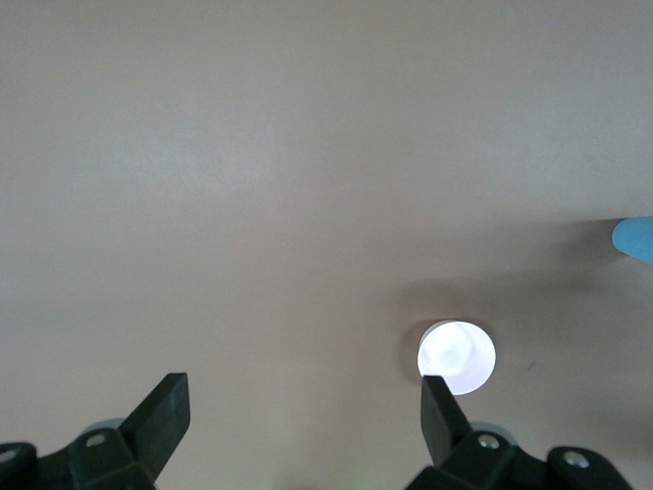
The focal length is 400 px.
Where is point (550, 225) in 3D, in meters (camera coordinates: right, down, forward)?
(0.343, -0.038, 0.610)

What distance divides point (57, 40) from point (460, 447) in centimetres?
75.2

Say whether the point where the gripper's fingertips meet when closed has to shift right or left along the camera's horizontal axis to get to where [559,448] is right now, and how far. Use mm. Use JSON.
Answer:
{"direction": "right", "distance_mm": 71}

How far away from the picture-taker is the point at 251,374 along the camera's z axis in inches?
25.88

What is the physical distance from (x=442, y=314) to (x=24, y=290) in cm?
68.5

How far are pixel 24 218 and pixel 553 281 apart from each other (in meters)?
0.850

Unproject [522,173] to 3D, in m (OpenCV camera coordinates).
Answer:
(0.295, -0.116, 0.600)

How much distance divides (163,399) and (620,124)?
27.94 inches

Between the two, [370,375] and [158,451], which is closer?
[158,451]

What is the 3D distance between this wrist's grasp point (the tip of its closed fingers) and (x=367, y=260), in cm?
46.9

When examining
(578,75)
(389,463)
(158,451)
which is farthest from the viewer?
(389,463)

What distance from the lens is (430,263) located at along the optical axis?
62.4 centimetres

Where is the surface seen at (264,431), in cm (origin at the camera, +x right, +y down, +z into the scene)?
(-11.1, 31.0, 67.1)

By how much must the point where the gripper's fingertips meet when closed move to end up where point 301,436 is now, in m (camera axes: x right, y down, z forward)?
(-0.038, 0.256, 0.507)

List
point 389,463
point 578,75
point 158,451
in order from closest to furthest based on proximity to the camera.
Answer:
1. point 158,451
2. point 578,75
3. point 389,463

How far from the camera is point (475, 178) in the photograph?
0.603 m

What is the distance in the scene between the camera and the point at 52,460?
4.13 inches

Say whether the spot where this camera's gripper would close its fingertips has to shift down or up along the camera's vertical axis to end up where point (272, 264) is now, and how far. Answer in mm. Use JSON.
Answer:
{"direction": "up", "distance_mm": 38}

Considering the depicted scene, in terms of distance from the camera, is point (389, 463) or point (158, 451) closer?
point (158, 451)

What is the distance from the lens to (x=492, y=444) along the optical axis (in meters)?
0.103

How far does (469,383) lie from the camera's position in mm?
626

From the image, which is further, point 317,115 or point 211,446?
point 211,446

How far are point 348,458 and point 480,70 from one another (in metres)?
0.658

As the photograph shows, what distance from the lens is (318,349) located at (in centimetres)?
64.9

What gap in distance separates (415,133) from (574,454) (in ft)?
1.812

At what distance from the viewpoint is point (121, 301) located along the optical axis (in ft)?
2.117

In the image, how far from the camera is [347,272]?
0.629 metres
